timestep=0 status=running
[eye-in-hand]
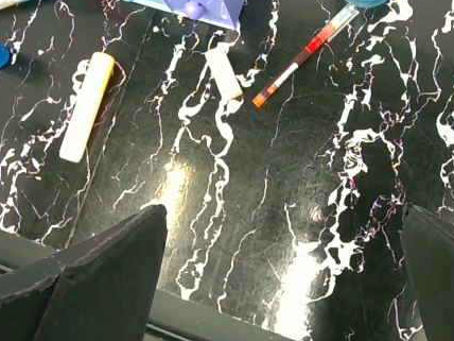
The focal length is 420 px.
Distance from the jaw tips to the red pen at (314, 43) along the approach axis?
282 millimetres

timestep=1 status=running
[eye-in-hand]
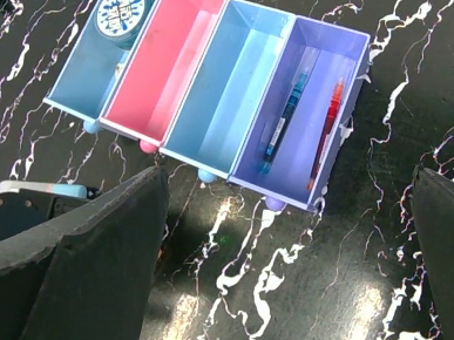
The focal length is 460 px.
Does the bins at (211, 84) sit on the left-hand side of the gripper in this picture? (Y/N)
Y

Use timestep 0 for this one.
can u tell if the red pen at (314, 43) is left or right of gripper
right

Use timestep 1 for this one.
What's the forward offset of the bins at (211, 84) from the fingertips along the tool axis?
254 millimetres

